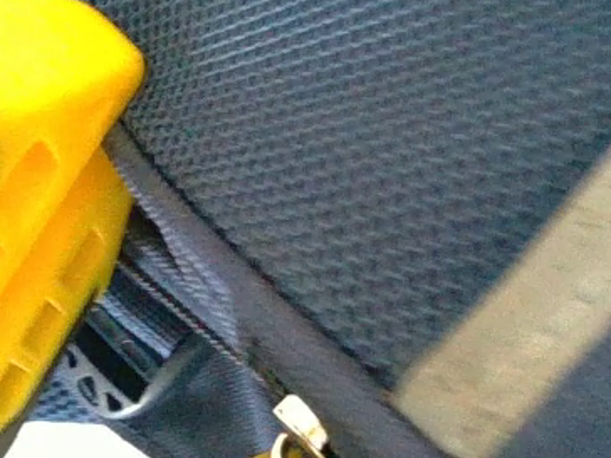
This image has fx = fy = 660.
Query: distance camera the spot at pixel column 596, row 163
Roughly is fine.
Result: 0.07 m
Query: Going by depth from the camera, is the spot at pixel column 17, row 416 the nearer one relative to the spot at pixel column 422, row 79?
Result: no
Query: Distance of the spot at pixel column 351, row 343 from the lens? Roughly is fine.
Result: 0.07 m
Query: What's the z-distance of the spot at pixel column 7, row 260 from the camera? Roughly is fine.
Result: 0.08 m
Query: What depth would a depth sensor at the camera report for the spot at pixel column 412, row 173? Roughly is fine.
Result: 0.07 m
